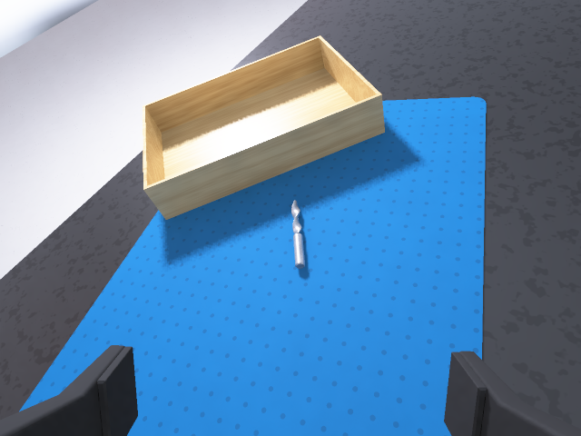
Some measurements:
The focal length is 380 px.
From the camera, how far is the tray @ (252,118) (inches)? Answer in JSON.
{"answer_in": 19.1}
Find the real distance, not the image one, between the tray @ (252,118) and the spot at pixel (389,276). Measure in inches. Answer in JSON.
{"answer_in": 11.4}
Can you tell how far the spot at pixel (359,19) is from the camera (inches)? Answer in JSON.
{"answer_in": 24.1}
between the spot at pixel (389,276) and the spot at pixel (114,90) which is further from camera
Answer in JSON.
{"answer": "spot at pixel (114,90)"}
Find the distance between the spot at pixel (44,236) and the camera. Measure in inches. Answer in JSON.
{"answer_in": 61.8}
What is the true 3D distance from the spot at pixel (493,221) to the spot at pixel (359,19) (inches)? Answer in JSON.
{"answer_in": 17.9}
